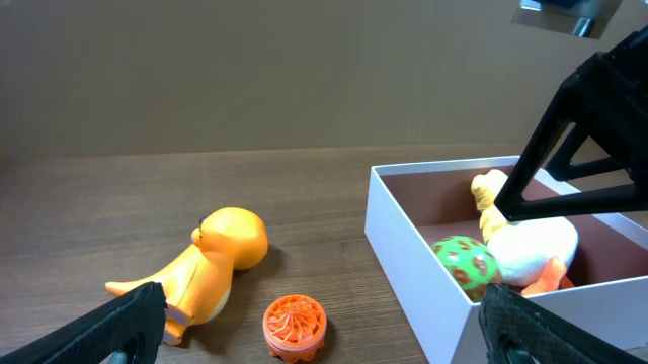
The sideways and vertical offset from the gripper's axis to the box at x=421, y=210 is 11.9 cm to the right and 13.7 cm down.
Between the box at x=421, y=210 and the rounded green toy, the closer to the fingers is the rounded green toy.
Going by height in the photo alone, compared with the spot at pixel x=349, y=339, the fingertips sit higher.
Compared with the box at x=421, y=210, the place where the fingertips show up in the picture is lower.
